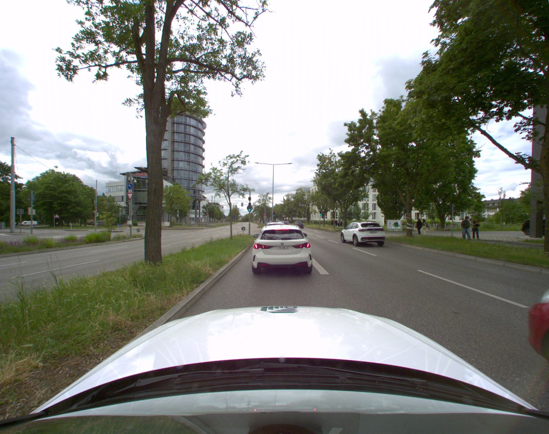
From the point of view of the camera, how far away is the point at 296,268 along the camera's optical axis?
6.89 m

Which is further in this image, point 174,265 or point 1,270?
point 1,270

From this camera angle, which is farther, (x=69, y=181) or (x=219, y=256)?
(x=69, y=181)

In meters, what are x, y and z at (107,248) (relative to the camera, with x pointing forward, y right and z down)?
(14.79, -10.93, 2.05)

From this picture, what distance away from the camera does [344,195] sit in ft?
102

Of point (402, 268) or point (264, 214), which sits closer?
point (402, 268)

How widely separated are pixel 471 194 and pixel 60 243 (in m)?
42.7

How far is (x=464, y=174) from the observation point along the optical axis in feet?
89.8

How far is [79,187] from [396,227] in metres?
68.8

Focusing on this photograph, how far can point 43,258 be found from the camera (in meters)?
10.9

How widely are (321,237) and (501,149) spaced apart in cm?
1399

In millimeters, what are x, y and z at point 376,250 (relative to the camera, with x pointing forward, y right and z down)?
(11567, 5281, 1727)

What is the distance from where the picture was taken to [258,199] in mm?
79395

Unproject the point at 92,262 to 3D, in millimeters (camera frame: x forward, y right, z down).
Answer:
(9169, -7368, 1812)

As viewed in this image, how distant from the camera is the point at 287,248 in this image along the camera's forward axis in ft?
20.8

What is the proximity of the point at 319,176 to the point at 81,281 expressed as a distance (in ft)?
102

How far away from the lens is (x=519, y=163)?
28.3 feet

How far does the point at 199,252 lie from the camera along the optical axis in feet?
31.7

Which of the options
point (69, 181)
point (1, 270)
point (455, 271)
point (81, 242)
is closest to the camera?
point (455, 271)

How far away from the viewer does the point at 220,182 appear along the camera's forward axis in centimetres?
1473

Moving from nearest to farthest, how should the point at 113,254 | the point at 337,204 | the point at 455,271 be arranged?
the point at 455,271 → the point at 113,254 → the point at 337,204

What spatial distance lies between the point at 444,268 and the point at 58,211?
6671 cm

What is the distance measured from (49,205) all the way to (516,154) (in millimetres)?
67559
